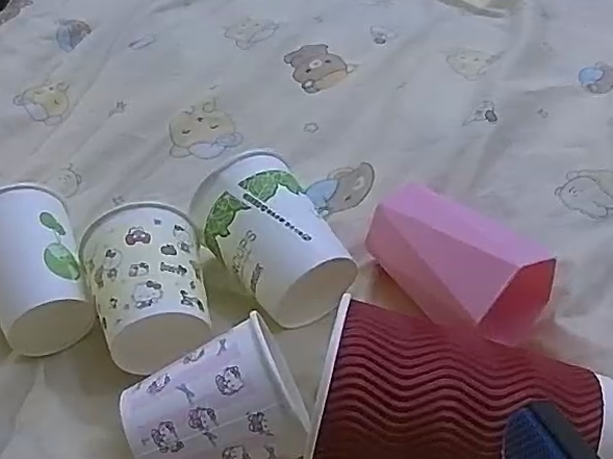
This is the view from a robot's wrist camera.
If you read the image row by row starting at the bottom edge, which of the pink faceted cup at (x=459, y=278) or the red ribbed cup at (x=449, y=413) comes up first?
The red ribbed cup.
Suppose the red ribbed cup at (x=449, y=413) is pushed on its left side, camera view. Does it slide toward the pink-print cup at (x=209, y=418)?
No.
Is the strip of image to the left of the white cup at (x=27, y=268) wider than the strip to its right?
No.
If you stood beside the camera facing the same way as the lens, which side is the red ribbed cup at (x=449, y=413) on, left or right?
Right.
Suppose the robot wants the white cup at (x=27, y=268) to leave its view as fast as possible. Should it rotate the camera left or right?
Right.
